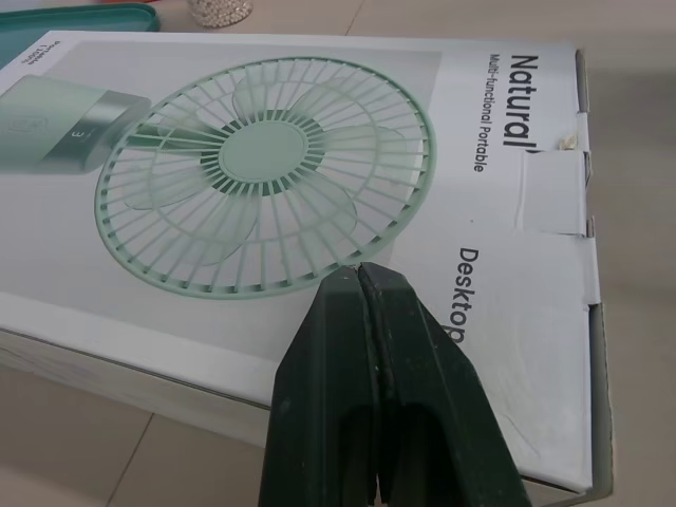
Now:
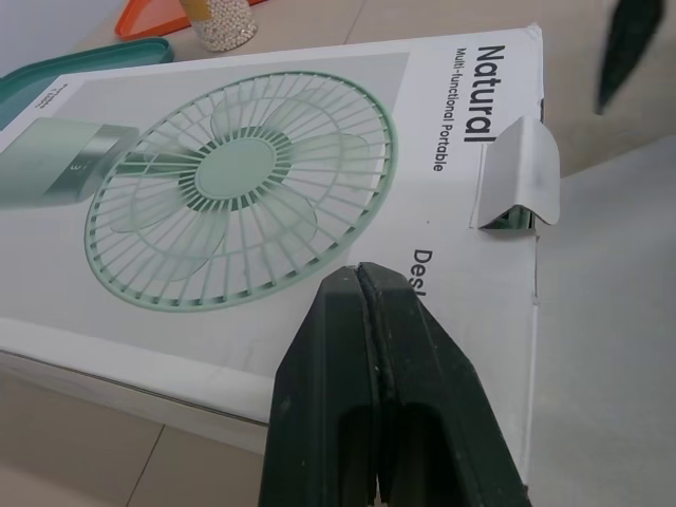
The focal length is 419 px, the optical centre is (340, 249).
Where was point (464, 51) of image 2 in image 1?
[497, 57]
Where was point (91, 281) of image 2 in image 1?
[106, 259]
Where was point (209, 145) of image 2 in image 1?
[233, 124]
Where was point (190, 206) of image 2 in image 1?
[216, 187]
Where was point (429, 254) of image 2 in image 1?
[475, 253]
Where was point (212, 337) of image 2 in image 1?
[252, 326]
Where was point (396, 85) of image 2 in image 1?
[430, 82]
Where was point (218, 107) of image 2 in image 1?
[239, 85]
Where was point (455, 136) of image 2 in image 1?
[494, 139]
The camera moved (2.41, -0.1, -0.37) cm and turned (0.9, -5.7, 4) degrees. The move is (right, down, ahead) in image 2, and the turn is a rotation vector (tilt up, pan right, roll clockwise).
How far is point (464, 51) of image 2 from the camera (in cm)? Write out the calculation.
Match in image 1: (497, 57)
Lens distortion: small
With the camera's turn undone = (497, 57) rotated by (-0.9, 5.7, -4) degrees = (531, 45)
Parallax in x = 531 − 464 = 67 px
Pixels from centre = 531 − 340 = 191 px
Depth = (focal length × move right − pixels from centre × move ahead) ÷ parallax = (419 × 2.41 − 191 × (-0.37)) ÷ 67 = (1009.79 − (-70.67)) ÷ 67 = 1080.46 ÷ 67 = 16.1 cm
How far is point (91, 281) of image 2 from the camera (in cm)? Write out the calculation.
Match in image 1: (106, 259)
Lens distortion: small
With the camera's turn undone = (106, 259) rotated by (-0.9, 5.7, -4) degrees = (159, 279)
Parallax in x = 159 − 91 = 68 px
Pixels from centre = 159 − 340 = -181 px
Depth = (focal length × move right − pixels from centre × move ahead) ÷ parallax = (419 × 2.41 − (-181) × (-0.37)) ÷ 68 = (1009.79 − 66.97) ÷ 68 = 942.82 ÷ 68 = 13.9 cm
